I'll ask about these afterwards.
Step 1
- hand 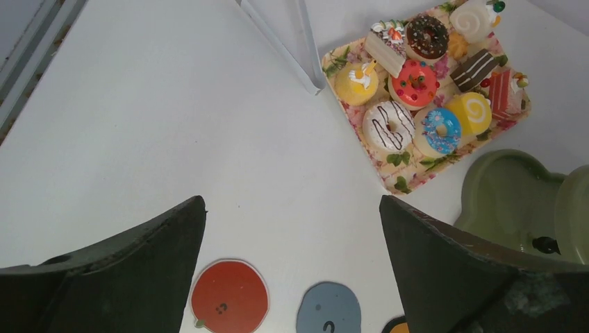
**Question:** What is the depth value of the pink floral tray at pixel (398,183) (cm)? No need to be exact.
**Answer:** 40 centimetres

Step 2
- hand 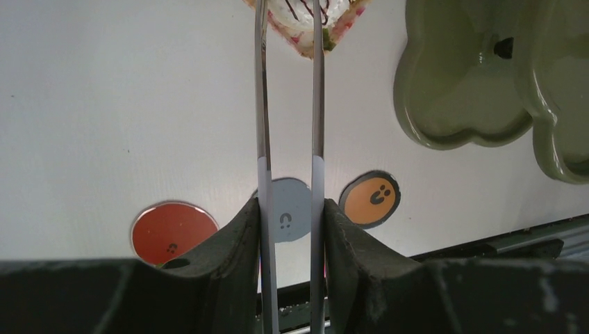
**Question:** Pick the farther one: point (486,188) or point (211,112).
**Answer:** Point (486,188)

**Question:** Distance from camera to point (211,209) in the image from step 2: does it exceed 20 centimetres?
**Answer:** Yes

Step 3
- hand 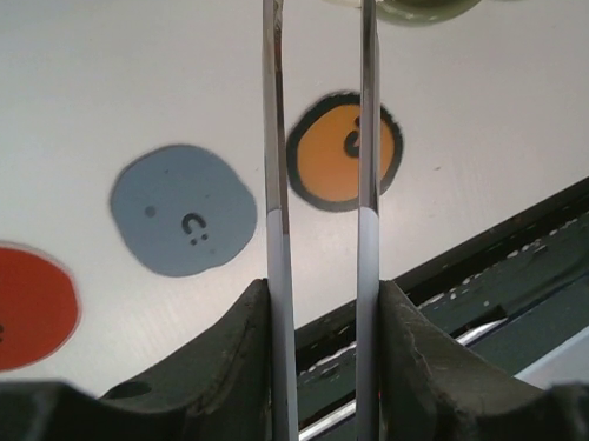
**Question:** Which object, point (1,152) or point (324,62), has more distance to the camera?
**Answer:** Point (324,62)

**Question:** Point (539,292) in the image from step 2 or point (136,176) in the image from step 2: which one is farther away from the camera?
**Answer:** Point (136,176) in the image from step 2

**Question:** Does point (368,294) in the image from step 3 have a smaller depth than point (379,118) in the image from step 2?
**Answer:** Yes

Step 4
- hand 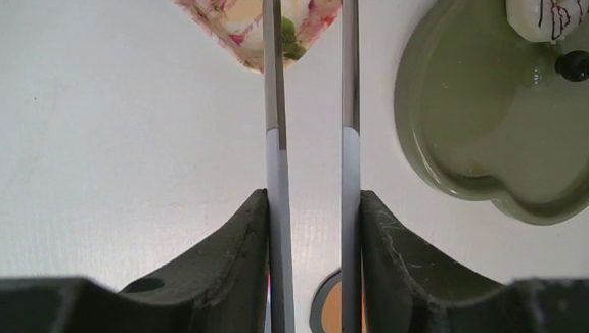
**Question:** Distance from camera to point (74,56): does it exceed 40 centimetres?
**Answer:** No

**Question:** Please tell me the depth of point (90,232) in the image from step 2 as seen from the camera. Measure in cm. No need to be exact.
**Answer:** 29 centimetres

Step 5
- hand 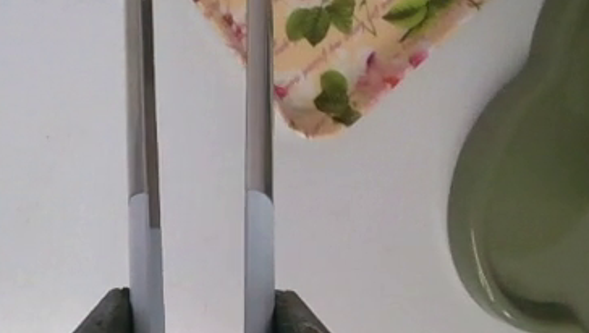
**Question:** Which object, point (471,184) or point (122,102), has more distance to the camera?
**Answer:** Point (471,184)

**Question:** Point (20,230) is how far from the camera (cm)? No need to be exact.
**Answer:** 29 centimetres

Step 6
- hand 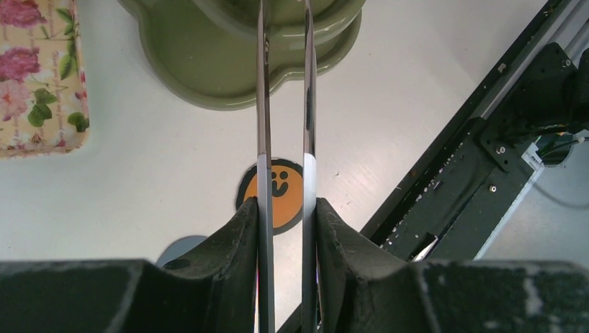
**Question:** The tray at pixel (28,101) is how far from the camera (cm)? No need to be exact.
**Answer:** 29 centimetres

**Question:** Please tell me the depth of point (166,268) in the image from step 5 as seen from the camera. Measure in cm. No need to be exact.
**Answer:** 33 centimetres

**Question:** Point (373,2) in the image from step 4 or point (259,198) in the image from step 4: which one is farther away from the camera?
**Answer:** Point (373,2) in the image from step 4

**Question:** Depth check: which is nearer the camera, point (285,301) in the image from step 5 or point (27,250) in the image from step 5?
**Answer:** Point (285,301) in the image from step 5

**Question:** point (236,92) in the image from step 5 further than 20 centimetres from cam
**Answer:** Yes

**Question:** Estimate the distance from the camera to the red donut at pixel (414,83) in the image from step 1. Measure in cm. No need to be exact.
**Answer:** 40 centimetres

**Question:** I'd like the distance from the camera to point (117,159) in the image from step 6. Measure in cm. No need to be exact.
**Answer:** 31 centimetres

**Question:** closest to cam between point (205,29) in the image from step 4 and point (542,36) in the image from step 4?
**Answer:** Point (205,29) in the image from step 4

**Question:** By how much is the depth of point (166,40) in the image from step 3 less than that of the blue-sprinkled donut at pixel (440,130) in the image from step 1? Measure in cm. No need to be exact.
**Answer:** 9 centimetres

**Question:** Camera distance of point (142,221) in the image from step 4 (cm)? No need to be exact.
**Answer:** 26 centimetres

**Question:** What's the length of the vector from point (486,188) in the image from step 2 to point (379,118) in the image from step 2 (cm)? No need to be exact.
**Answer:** 24 centimetres

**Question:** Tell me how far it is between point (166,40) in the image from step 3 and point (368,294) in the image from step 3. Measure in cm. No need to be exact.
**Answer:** 24 centimetres

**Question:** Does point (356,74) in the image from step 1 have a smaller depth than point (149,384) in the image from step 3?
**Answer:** No

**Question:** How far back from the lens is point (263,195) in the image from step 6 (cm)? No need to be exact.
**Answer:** 13 centimetres

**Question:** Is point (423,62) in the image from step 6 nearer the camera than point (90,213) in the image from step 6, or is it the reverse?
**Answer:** Point (90,213) in the image from step 6

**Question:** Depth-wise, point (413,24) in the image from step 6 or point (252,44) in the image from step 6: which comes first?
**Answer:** Point (252,44) in the image from step 6

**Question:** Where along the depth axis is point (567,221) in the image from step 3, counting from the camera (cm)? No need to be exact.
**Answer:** 45 centimetres

